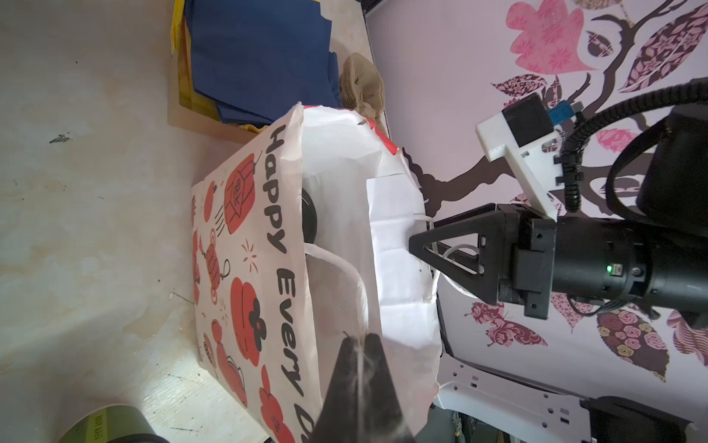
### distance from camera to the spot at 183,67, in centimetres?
Approximately 27.7 centimetres.

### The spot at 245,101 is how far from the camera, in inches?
Approximately 12.4 inches.

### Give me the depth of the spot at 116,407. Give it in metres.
Approximately 0.240 metres.

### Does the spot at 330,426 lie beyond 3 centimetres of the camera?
Yes.

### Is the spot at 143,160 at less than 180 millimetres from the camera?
No.

